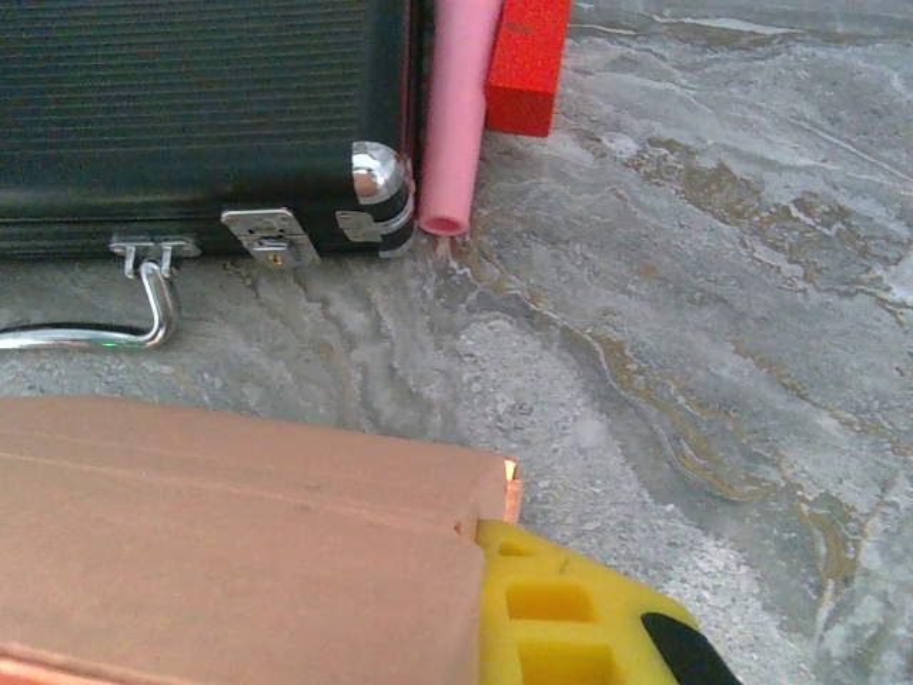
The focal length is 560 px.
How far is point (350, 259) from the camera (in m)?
0.247
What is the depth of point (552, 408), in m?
0.221
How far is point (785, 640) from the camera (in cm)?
19.0
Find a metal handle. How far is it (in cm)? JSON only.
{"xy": [43, 336], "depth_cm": 23.3}
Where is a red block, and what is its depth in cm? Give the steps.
Location: (521, 86)
Endpoints: (492, 58), (559, 70)
Size in the image = sqrt((559 - 492)^2 + (70 - 58)^2) = 68 px
Real size: about 3.0 cm
Distance from the camera = focal length * real size / size in the image = 560 * 3.0 / 68 = 24.7 cm
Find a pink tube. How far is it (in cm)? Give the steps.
Location: (467, 22)
Endpoints: (429, 114), (484, 119)
Size in the image = sqrt((484 - 429)^2 + (119 - 114)^2) = 55 px
Real size: about 2.5 cm
Distance from the camera = focal length * real size / size in the image = 560 * 2.5 / 55 = 25.5 cm
